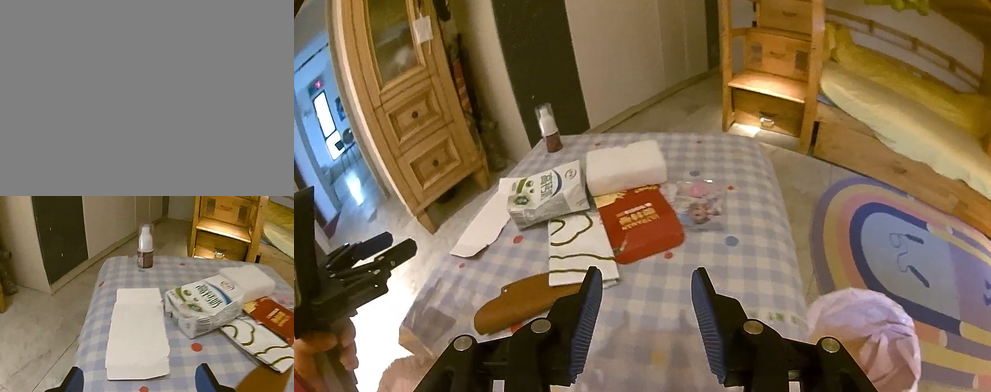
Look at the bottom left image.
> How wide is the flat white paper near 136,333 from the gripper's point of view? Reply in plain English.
The estimated width of the flat white paper near 136,333 is 7.7 cm.
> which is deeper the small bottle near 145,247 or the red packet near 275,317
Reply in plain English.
Between the small bottle near 145,247 and the red packet near 275,317, the one lying at greater depth is the small bottle.
